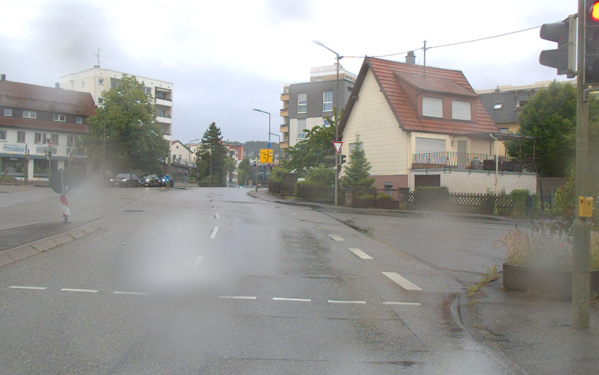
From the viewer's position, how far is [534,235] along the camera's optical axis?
7740 millimetres

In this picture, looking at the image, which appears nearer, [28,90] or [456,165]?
[456,165]

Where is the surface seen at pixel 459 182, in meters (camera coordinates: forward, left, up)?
(30.26, -8.79, 0.27)

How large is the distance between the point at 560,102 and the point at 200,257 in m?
36.2

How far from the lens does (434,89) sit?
3418 centimetres

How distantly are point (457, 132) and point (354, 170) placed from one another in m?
7.27

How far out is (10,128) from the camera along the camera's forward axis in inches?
2771

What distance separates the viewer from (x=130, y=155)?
73.5m

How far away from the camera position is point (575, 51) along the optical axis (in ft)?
18.1

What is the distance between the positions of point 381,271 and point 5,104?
73.6m

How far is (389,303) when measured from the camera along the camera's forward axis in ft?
22.8

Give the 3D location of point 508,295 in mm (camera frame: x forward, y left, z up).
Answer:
(7044, -2678, -1315)

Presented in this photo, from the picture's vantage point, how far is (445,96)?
3467 cm

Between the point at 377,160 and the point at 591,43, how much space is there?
30.1m

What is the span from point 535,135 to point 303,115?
3028cm

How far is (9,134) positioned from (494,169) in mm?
62055

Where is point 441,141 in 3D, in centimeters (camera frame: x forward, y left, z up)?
(3374, -872, 269)

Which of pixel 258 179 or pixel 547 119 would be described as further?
pixel 258 179

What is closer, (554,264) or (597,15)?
(597,15)

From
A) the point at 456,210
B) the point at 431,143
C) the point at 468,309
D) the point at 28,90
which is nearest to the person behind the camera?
the point at 468,309

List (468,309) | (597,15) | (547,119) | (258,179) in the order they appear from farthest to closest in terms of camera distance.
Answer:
(258,179), (547,119), (468,309), (597,15)

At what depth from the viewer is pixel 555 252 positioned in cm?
736

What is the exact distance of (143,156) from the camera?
242 feet
